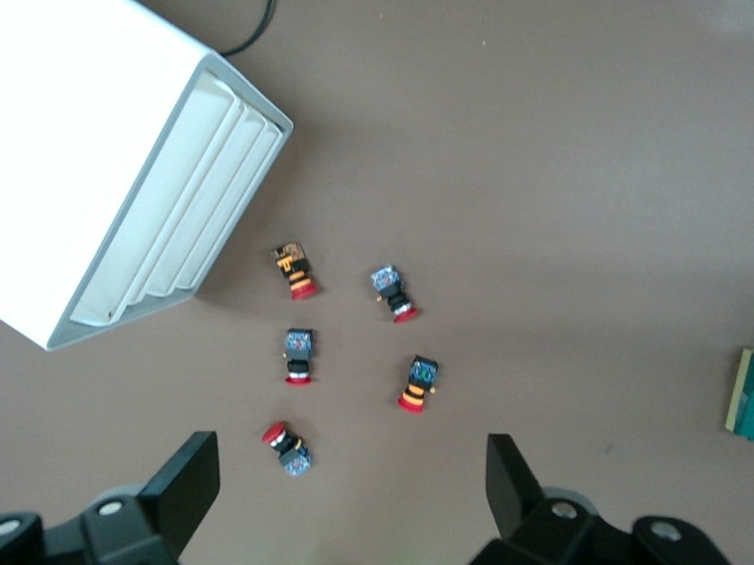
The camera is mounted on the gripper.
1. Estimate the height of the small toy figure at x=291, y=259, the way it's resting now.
Around 3.6 cm.
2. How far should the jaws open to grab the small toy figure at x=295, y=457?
Around 4.0 cm.
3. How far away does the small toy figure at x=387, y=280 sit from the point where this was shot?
Around 62.0 cm.
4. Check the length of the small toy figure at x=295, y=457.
Around 8.0 cm.
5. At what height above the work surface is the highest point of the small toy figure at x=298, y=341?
Around 2.9 cm.
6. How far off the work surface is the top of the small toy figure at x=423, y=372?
Around 3.1 cm.
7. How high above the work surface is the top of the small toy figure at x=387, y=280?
Around 3.1 cm.
